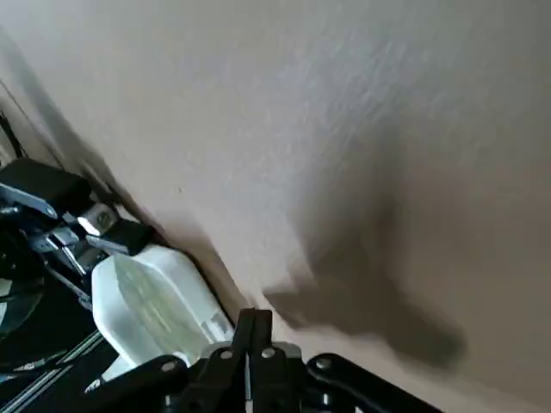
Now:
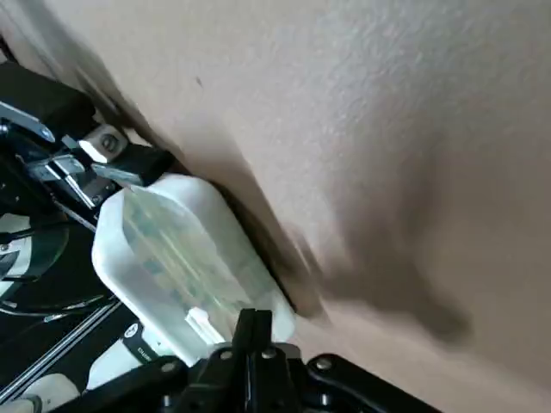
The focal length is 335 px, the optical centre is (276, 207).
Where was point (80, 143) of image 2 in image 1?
[78, 219]
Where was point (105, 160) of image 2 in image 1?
[98, 233]
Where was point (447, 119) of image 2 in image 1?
[322, 242]
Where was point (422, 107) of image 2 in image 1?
[310, 235]
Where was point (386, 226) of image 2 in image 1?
[305, 296]
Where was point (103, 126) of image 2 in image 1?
[98, 205]
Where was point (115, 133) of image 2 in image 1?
[108, 211]
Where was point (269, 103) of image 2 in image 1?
[227, 214]
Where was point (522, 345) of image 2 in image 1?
[392, 376]
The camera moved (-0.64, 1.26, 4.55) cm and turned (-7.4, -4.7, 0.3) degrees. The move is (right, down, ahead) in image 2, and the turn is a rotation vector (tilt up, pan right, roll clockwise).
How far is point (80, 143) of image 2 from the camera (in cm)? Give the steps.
Match in image 1: (78, 219)
Lens distortion: small
With the camera's turn undone = (78, 219) rotated by (7.4, 4.7, -0.3) degrees = (113, 177)
Parallax in y = 177 - 143 = 34 px
Pixels from centre = 177 - 207 = -30 px
Depth = (focal length · move down - pixels from centre · move ahead) / parallax = (335 · 1.26 - (-30) · 4.55) / 34 = (422.1 - (-136.5)) / 34 = 558.6 / 34 = 16.4 cm
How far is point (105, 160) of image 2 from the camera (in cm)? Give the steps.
Match in image 1: (98, 233)
Lens distortion: small
With the camera's turn undone = (98, 233) rotated by (7.4, 4.7, -0.3) degrees = (132, 190)
Parallax in y = 190 - 160 = 30 px
Pixels from centre = 190 - 207 = -17 px
Depth = (focal length · move down - pixels from centre · move ahead) / parallax = (335 · 1.26 - (-17) · 4.55) / 30 = (422.1 - (-77.35)) / 30 = 499.45 / 30 = 16.6 cm
